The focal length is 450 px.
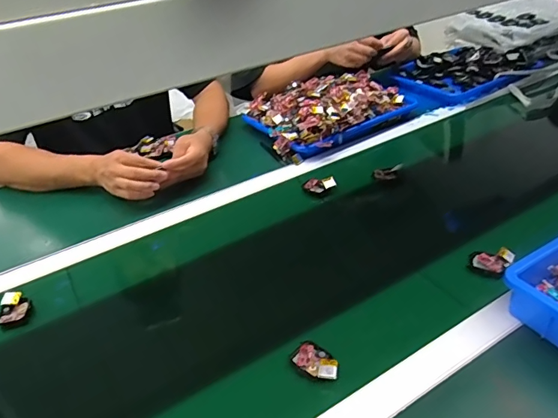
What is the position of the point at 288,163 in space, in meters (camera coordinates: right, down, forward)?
(0.019, -0.088, 0.858)

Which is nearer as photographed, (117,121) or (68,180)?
(68,180)

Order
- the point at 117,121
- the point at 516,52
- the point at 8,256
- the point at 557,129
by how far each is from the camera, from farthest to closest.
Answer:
1. the point at 557,129
2. the point at 516,52
3. the point at 117,121
4. the point at 8,256

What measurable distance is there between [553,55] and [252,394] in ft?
4.046

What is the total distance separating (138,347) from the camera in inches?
46.17

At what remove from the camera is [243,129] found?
100.2 cm

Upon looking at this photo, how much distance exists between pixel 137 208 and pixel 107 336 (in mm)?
508

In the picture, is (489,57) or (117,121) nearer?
(117,121)

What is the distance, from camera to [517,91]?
1.017 m

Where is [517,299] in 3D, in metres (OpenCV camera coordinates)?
(0.268, 0.102, 0.506)

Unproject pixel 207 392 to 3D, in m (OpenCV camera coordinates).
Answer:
(-0.078, 0.201, 0.491)

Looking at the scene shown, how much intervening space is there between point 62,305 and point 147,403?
25.53 inches

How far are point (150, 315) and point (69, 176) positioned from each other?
1.700ft

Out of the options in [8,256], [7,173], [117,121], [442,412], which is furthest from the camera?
[117,121]

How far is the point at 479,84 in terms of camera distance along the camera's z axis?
3.510 ft

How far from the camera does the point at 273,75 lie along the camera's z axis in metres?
1.167

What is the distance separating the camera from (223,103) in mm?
1009

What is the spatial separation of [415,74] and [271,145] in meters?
0.520

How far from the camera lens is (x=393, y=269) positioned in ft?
4.425

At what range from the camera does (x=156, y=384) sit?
1164mm

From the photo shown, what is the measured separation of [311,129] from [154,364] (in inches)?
29.37

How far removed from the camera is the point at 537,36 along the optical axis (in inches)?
46.78

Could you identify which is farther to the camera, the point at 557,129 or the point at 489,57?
the point at 557,129
